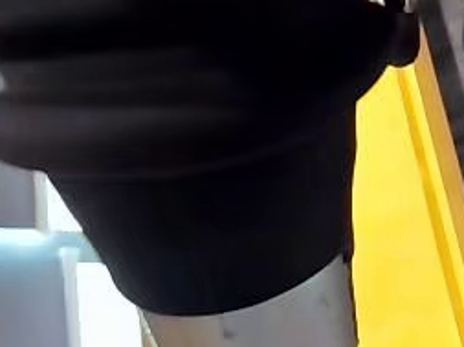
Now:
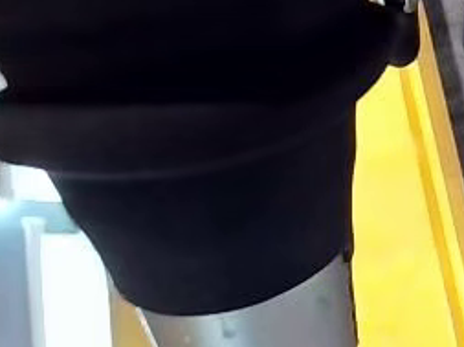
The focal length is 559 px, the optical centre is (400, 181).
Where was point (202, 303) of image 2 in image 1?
on the gripper
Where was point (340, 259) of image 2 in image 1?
on the gripper
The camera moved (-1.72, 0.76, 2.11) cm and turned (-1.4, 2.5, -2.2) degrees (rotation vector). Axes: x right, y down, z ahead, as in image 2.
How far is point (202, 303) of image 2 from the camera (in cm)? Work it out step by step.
Match in image 1: it moves with the camera, so can't triangulate
Depth by eye ≈ 6.4 cm
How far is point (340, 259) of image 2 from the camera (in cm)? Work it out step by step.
Match in image 1: it moves with the camera, so can't triangulate
Depth by eye ≈ 6.9 cm
